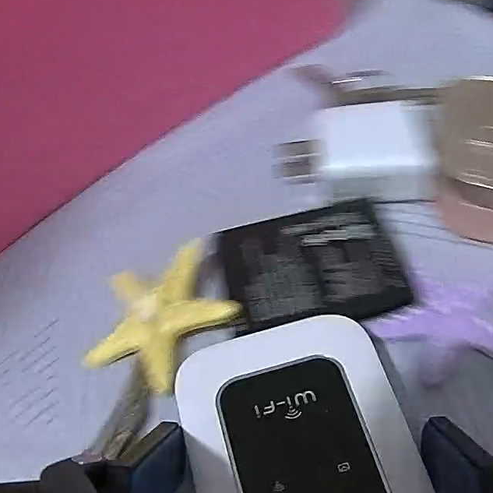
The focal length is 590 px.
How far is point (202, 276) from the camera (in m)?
0.204
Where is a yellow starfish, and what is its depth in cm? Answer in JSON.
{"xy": [153, 322], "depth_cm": 18.5}
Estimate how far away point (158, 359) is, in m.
0.178
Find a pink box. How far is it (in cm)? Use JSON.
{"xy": [36, 92], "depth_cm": 20.1}
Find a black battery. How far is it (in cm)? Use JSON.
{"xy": [317, 263], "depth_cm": 19.4}
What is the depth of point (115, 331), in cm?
18.9
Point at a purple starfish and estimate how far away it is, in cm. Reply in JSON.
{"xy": [453, 325], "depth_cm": 18.1}
